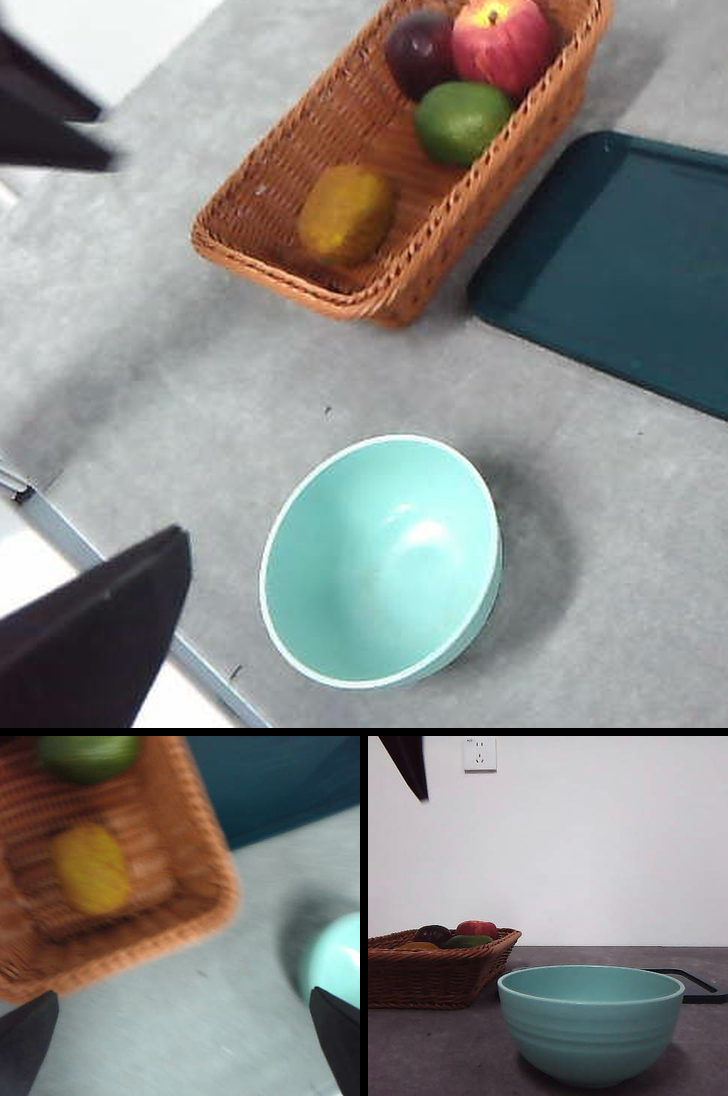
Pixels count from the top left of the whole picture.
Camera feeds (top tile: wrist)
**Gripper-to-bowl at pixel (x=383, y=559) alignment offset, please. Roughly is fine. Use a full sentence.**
Pointing the fingers straight at the bowl at pixel (x=383, y=559) calls for a shift of 2 inches left and 7 inches down.

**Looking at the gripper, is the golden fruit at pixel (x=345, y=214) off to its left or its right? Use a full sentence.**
To reach the golden fruit at pixel (x=345, y=214), the hand has to go left.

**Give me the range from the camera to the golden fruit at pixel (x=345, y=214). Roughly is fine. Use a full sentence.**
Along the camera's viewing axis, the golden fruit at pixel (x=345, y=214) is 19 inches out.

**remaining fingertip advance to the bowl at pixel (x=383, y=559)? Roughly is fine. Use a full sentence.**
The remaining forward travel before the fingers are even with the bowl at pixel (x=383, y=559) is 9 inches.

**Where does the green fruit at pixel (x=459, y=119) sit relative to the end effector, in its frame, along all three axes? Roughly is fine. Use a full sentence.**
Relative to the jaws and in their own frame, the green fruit at pixel (x=459, y=119) is 0 inches left, 2 inches up and 17 inches forward.

